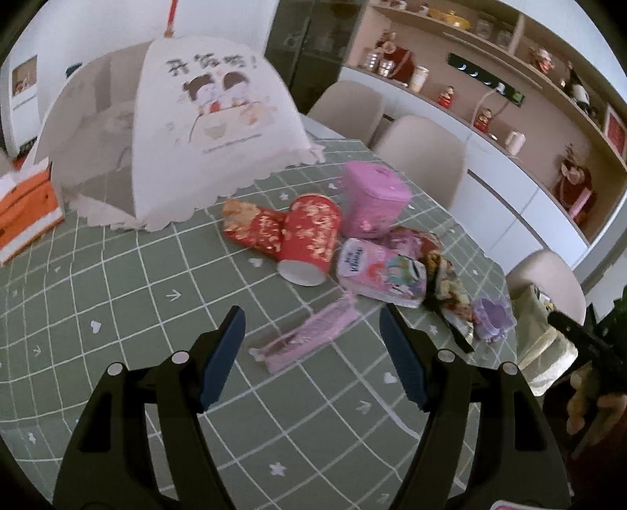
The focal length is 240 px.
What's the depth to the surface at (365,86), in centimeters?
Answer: 97.8
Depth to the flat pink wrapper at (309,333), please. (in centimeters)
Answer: 20.7
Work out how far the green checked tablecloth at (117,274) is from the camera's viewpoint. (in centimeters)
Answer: 20.5
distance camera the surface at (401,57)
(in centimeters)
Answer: 106.8
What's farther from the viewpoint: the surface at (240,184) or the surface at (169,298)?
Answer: surface at (240,184)
